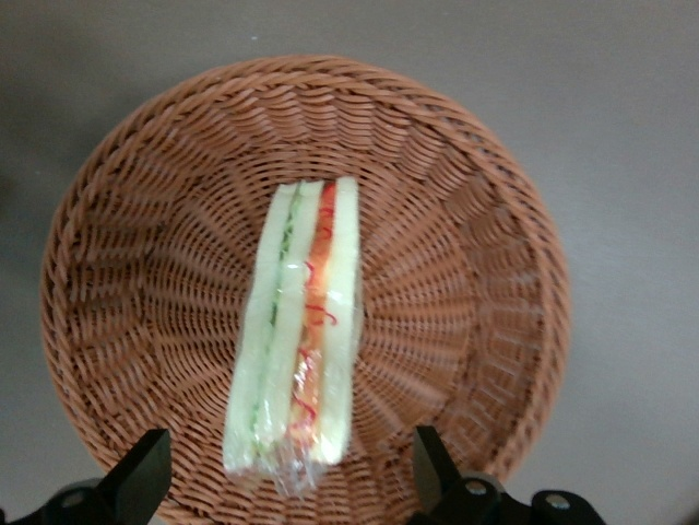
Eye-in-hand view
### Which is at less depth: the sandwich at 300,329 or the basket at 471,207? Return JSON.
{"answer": "sandwich"}

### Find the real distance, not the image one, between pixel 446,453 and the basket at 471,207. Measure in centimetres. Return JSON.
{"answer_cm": 15.1}

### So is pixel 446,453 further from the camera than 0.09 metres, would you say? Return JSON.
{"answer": true}

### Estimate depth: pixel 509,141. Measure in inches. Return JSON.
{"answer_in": 10.5}

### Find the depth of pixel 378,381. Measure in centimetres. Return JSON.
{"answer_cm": 28.1}

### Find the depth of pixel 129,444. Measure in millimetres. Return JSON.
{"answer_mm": 259}

